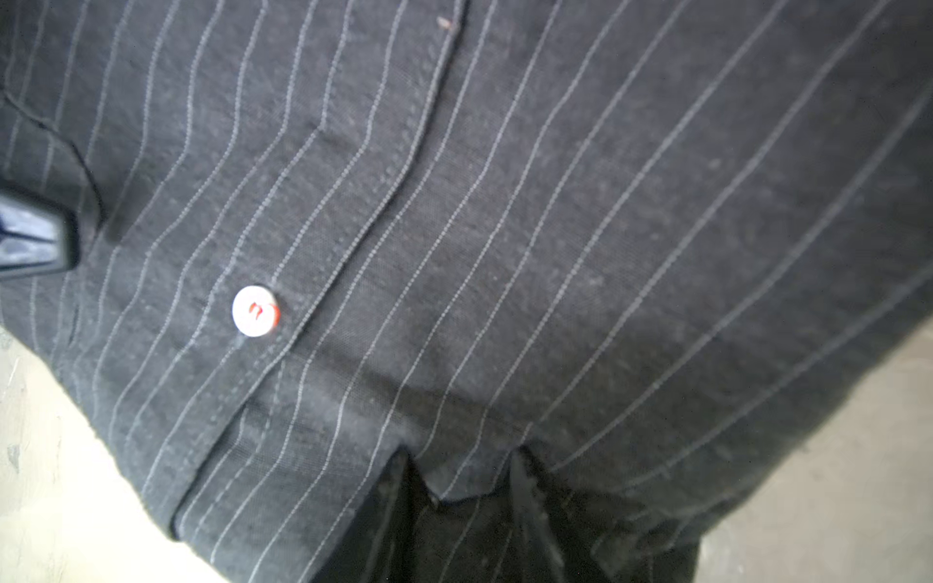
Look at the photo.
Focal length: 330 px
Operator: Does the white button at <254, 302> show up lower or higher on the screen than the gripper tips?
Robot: In the shot, the white button at <254, 302> appears higher than the gripper tips.
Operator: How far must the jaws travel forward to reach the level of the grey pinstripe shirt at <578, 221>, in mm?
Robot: 16 millimeters or so.
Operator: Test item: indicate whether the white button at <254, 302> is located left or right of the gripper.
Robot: Left.
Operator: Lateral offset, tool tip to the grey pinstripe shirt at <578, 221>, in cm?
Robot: Roughly 3.0 centimeters to the right for the grey pinstripe shirt at <578, 221>.
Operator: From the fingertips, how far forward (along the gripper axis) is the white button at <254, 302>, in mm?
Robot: 26 millimeters ahead.
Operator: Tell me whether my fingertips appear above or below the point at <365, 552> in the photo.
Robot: The fingertips appear above the point at <365, 552> in the photo.
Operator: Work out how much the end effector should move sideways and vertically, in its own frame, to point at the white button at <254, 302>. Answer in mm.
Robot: The in-plane displacement from the gripper axis to the white button at <254, 302> amounts to 61 millimeters to the left and 39 millimeters up.
